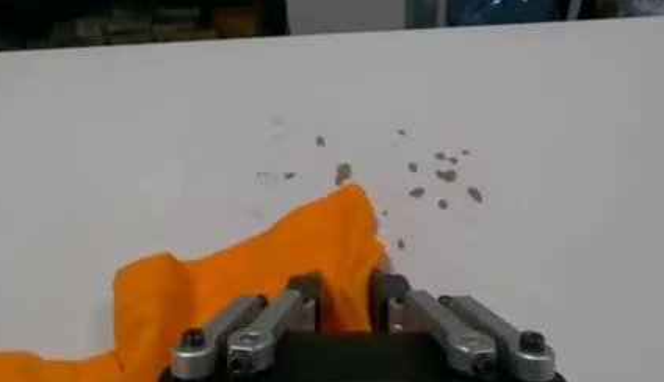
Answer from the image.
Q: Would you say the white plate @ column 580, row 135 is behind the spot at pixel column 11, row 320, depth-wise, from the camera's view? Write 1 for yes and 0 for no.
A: The camera can't see the white plate from here.
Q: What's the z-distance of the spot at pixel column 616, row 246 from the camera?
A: The spot at pixel column 616, row 246 sits about 234mm away.
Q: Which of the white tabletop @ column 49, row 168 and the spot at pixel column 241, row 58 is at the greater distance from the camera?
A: My answer is the spot at pixel column 241, row 58.
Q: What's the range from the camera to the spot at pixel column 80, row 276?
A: Approximately 246mm.
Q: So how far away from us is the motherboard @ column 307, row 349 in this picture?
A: I can't spot any motherboard.
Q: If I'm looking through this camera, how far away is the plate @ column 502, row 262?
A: This image doesn't seem to have a plate in it.
